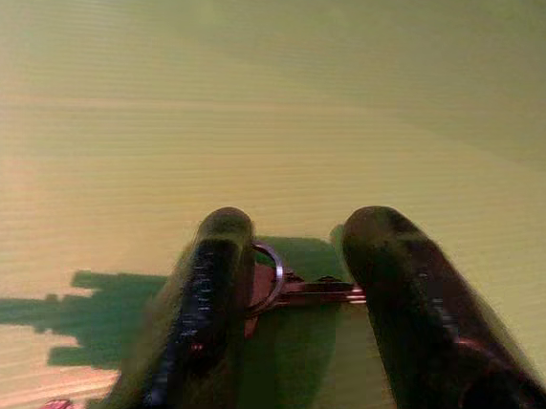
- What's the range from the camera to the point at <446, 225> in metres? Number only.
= 0.132
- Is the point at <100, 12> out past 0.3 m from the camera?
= No.
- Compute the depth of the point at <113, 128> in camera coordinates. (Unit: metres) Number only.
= 0.121
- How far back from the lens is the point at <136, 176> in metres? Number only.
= 0.115
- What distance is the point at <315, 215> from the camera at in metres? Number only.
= 0.119
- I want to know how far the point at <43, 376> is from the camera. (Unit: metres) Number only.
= 0.086
